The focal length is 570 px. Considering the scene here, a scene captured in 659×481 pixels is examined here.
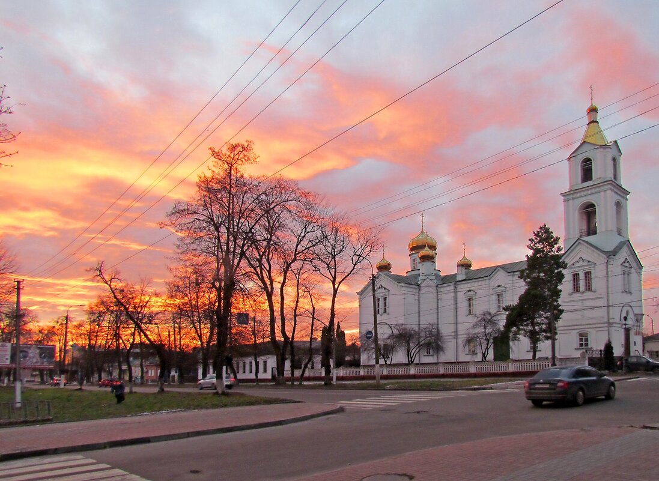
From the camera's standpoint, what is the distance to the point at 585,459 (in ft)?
30.2

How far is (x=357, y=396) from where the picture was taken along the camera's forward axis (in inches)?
1126

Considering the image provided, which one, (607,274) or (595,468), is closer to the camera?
(595,468)

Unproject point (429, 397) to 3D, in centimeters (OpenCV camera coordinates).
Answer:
(444, 694, 2544)

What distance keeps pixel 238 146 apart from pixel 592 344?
43.3 metres

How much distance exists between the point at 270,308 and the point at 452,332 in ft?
120

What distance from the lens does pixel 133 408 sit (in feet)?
79.6

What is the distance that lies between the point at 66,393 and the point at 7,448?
35.5 meters

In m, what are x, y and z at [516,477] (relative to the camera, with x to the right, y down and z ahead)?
(2.63, 3.34, 8.10)

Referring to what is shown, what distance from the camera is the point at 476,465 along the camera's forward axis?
29.7ft

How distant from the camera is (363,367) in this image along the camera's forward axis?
62.2 meters

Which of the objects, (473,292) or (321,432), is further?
(473,292)

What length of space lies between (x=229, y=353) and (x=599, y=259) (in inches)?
1502

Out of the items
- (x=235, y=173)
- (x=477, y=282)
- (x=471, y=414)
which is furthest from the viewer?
(x=477, y=282)

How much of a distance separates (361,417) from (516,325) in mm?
37897

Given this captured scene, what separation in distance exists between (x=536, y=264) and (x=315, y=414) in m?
38.0

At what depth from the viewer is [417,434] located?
44.9 feet

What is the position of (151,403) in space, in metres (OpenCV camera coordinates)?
(-8.13, 7.47, 26.30)

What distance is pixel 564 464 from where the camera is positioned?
29.0 feet

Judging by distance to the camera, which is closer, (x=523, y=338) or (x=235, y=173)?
(x=235, y=173)

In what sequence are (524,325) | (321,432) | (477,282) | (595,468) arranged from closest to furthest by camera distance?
(595,468)
(321,432)
(524,325)
(477,282)

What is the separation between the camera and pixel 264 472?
32.2ft

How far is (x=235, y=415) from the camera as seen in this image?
64.9 feet
